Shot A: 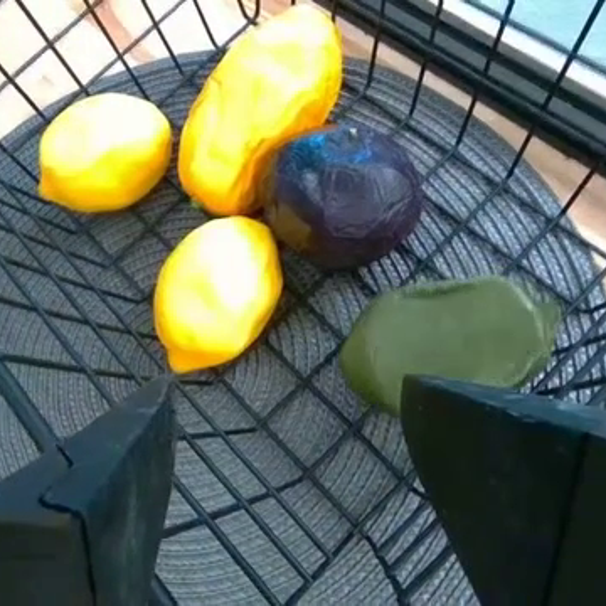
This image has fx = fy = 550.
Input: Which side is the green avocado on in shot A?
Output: right
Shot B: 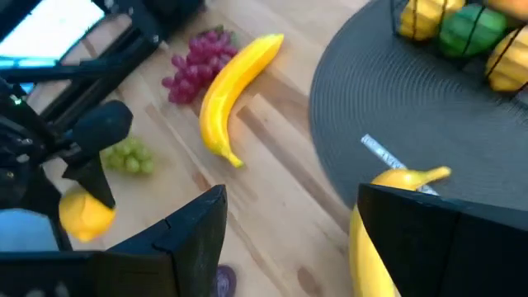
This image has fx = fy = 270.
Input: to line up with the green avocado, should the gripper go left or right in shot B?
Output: right
